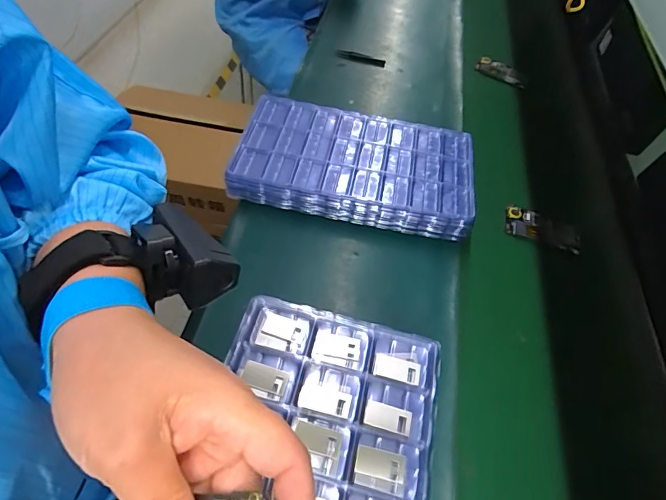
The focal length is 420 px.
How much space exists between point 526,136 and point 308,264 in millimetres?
653

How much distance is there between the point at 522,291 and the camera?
0.64m

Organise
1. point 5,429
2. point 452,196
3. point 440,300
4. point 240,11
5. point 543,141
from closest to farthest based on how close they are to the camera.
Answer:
point 5,429 < point 440,300 < point 452,196 < point 543,141 < point 240,11

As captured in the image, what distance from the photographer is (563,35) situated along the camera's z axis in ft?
3.31

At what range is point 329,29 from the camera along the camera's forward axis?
3.151ft

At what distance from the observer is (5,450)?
20.2 centimetres

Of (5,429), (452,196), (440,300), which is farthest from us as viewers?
(452,196)

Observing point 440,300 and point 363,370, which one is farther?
point 440,300

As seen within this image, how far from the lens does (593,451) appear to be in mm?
579

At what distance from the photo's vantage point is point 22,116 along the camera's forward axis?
201mm

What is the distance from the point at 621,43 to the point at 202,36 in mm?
1293

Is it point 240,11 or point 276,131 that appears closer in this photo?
point 276,131

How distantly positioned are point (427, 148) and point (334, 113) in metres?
0.18

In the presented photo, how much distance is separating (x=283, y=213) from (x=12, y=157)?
1.580 ft

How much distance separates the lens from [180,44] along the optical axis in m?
1.42

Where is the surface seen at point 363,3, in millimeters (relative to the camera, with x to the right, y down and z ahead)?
(84, -682, 1095)

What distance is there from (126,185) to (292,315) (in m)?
0.24

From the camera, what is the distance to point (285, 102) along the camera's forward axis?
0.75 m

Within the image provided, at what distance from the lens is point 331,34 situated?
960 mm

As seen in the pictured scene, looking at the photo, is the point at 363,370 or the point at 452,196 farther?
the point at 452,196

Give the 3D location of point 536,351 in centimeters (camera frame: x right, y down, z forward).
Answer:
(29.3, 14.4, 61.0)

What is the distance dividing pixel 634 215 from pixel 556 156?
0.723 ft

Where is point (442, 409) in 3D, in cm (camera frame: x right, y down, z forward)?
(13.4, 19.3, 52.8)
